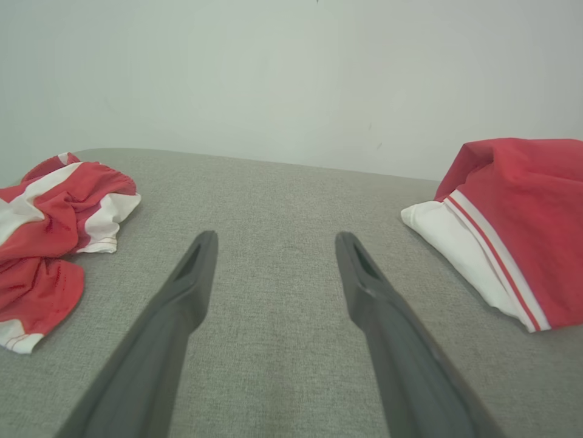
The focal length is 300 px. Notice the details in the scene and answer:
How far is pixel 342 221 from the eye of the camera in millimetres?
326

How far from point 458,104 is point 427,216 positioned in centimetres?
44.9

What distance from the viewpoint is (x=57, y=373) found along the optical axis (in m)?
0.156

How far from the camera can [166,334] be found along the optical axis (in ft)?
0.210

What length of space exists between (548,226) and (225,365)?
0.906 feet

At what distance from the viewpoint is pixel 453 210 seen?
1.036 ft

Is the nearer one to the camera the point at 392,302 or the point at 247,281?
the point at 392,302

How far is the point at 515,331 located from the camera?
237 mm

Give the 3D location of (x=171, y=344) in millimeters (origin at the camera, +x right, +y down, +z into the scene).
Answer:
(-28, 30, 65)

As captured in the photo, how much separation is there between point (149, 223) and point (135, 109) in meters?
0.449

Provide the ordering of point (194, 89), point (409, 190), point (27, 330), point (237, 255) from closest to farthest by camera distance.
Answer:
1. point (27, 330)
2. point (237, 255)
3. point (409, 190)
4. point (194, 89)

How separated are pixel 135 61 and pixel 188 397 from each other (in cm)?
63.2

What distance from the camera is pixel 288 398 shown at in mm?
171

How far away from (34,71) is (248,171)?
0.543 metres

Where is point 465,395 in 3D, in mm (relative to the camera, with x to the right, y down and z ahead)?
(35, 35, 58)

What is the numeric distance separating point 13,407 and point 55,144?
68.8cm

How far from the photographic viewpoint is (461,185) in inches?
13.02

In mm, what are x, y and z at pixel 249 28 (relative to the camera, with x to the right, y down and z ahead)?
(-78, -360, 550)

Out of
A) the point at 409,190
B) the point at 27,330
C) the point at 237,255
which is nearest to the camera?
the point at 27,330

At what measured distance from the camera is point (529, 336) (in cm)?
23.6

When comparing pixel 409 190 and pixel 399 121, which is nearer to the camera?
pixel 409 190

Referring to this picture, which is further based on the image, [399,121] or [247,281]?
[399,121]

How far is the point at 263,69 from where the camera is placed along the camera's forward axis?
1.919 ft
